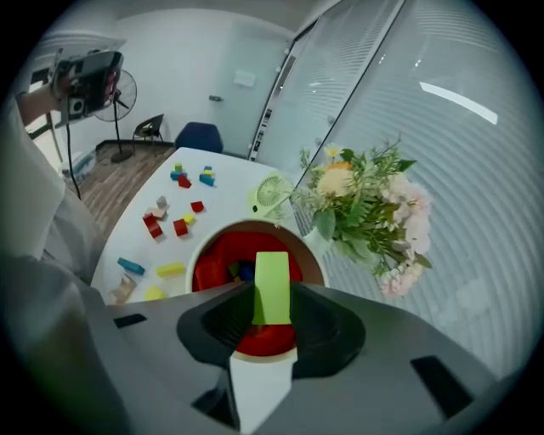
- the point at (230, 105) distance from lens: 161.4 cm
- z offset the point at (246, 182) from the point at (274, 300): 45.6 cm
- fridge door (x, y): fridge door not found
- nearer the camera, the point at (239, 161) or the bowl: the bowl
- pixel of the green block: (273, 287)
